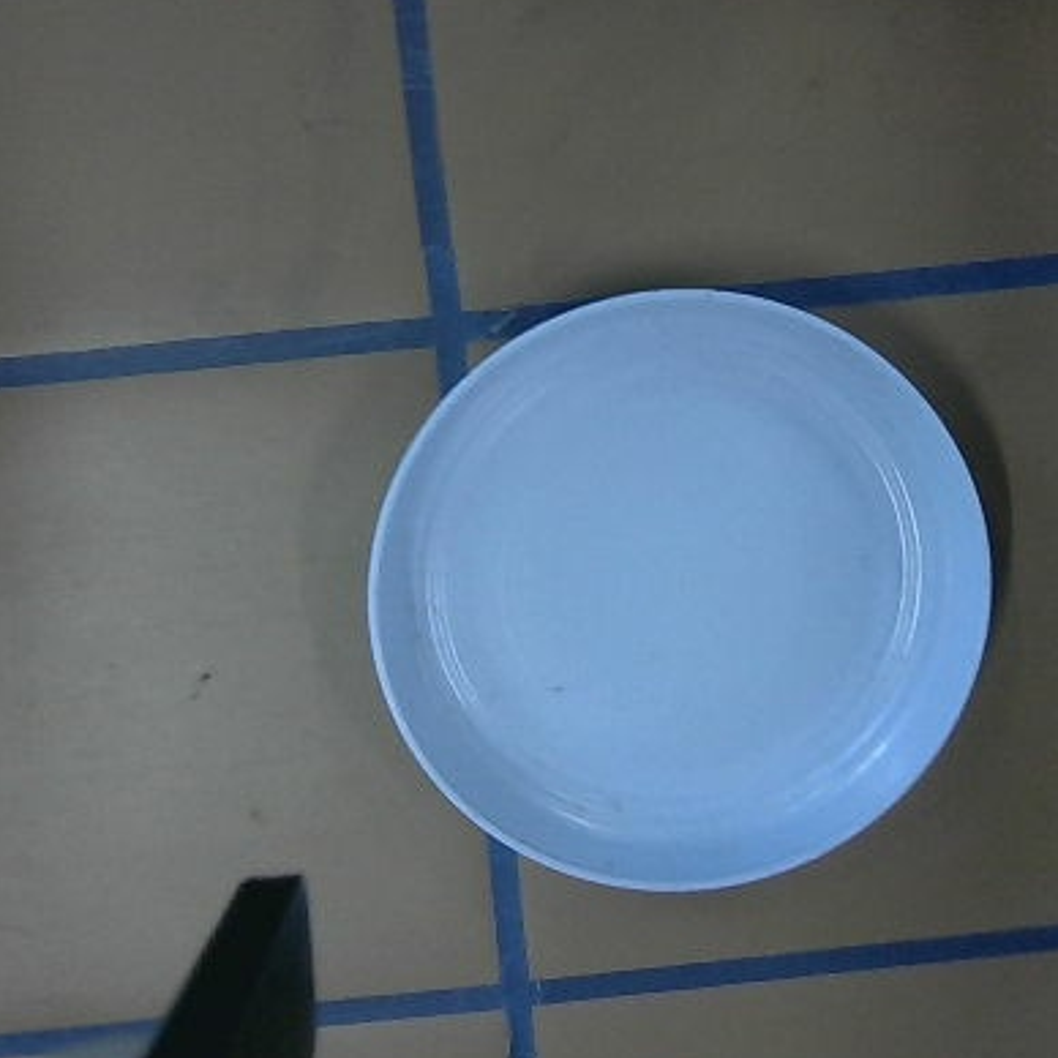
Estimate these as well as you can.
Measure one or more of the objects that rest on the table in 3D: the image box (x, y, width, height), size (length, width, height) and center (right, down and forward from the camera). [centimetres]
1. white plate: [368, 292, 622, 597]; [19.8, 19.6, 1.8]; [5.0, 2.2, 42.3] cm

